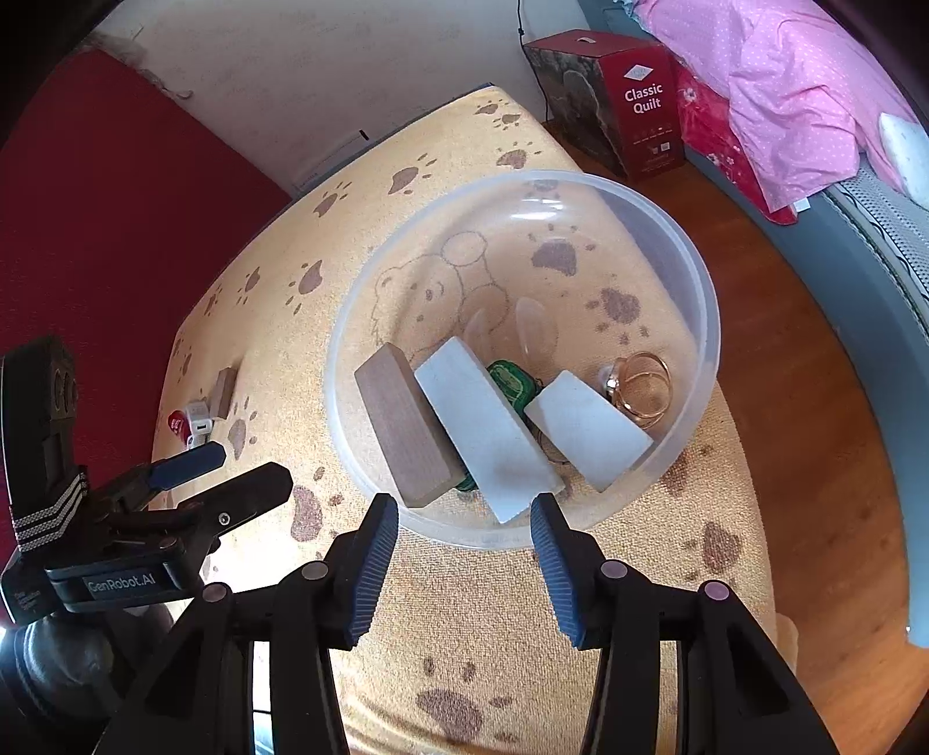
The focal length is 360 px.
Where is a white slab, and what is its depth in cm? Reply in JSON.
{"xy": [508, 465], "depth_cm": 14.6}
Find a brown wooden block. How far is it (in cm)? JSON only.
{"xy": [424, 462], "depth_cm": 16.6}
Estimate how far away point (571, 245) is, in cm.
20.5
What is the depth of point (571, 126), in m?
1.052
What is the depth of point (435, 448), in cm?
16.5
